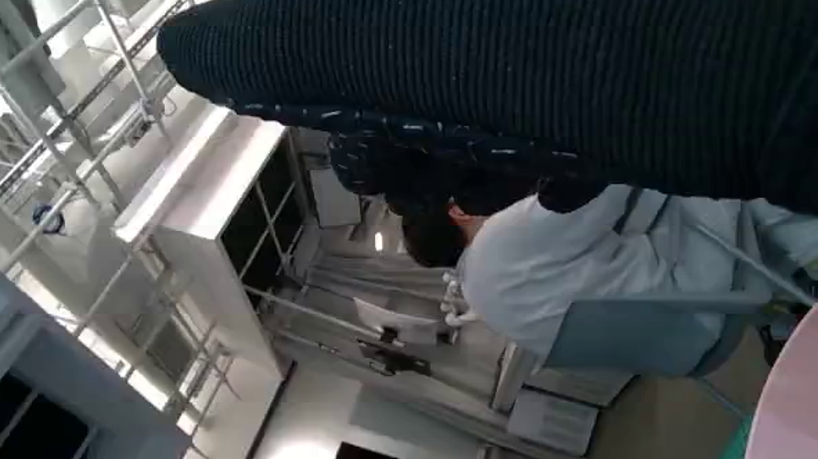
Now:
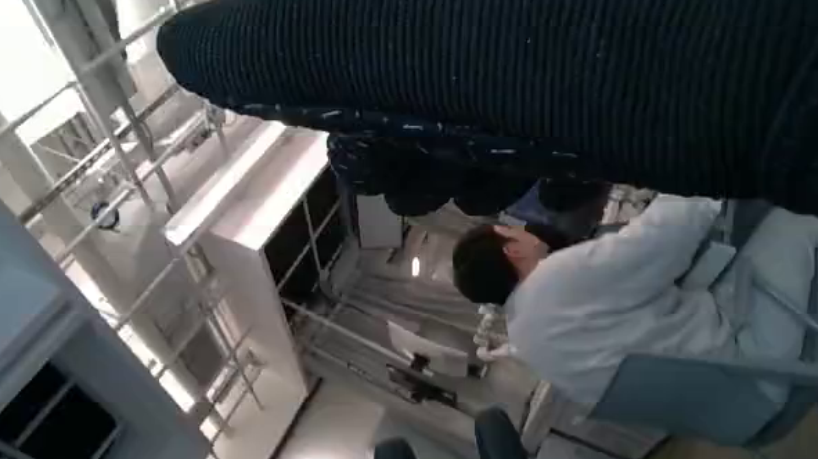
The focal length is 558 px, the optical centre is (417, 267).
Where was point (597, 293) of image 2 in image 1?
[540, 247]
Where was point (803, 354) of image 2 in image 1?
[734, 284]
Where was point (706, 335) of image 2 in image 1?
[645, 276]
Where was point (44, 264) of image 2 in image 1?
out of view
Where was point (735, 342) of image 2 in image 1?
[672, 279]
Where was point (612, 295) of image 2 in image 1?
[555, 247]
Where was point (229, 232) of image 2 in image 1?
[182, 225]
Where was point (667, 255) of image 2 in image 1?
[603, 203]
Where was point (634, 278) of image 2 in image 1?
[574, 229]
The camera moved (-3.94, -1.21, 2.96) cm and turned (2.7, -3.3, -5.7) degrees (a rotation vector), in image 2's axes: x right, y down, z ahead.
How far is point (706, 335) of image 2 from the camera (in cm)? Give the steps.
In image 1: (645, 276)
Lens distortion: small
With the camera's turn undone = (645, 276) rotated by (-2.7, 3.3, 5.7) degrees = (681, 328)
Disparity in x = 681 - 706 = -25 px
Pixels from centre = 681 - 417 = 264 px
Depth = (focal length × move right - pixels from centre × move ahead) / disparity = (558 × (-3.94) - 264 × 2.96) / (-25) = (-2198.52 - 781.44) / (-25) = -2979.96 / (-25) = 119.2 cm
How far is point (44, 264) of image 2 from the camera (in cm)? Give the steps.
In image 1: out of view, so can't triangulate
Depth ≈ 189.2 cm
